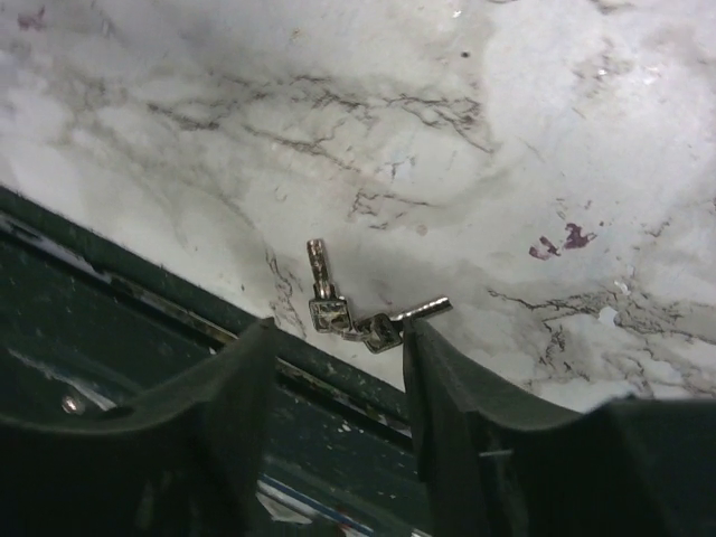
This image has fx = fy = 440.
Check: pixel 515,112 nearer than 30 cm to camera? Return a boolean. -> True
Check: pixel 326,257 nearer than 9 cm to camera? Return a boolean. -> False
Check: pixel 48,262 nearer than 30 cm to camera? Return a boolean. -> True
Check: pixel 630,373 nearer than 7.1 cm to camera? Return a boolean. -> False
Check: pixel 694,50 nearer than 6 cm to camera? Return a boolean. -> False
Check: pixel 45,398 nearer than 12 cm to camera? Return a boolean. -> False
Pixel 416,38 from pixel 630,373, distance, in centimetres? -> About 14.7 cm apart.
